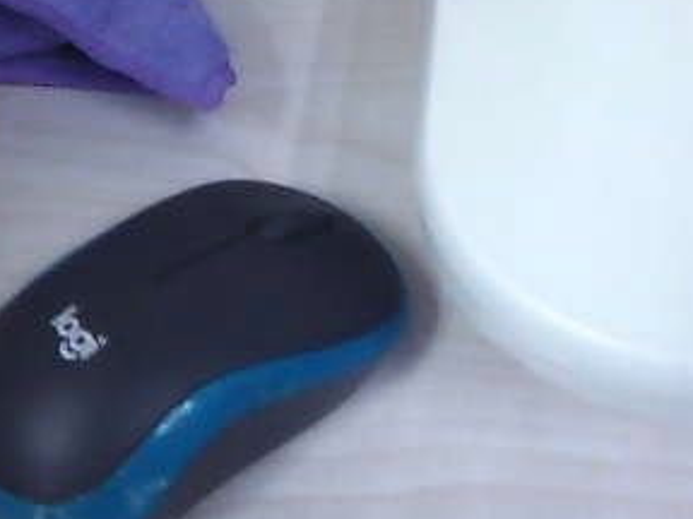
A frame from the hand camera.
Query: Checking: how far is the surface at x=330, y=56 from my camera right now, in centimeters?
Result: Looks like 28.9 cm.
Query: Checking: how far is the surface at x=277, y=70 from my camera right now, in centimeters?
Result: Looks like 28.7 cm.
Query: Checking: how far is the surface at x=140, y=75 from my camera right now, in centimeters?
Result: Looks like 26.1 cm.
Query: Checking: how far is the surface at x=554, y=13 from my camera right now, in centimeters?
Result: Looks like 20.8 cm.
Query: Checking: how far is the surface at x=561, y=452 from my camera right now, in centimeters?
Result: Looks like 21.3 cm.
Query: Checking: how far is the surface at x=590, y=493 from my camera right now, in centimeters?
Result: Looks like 20.8 cm.
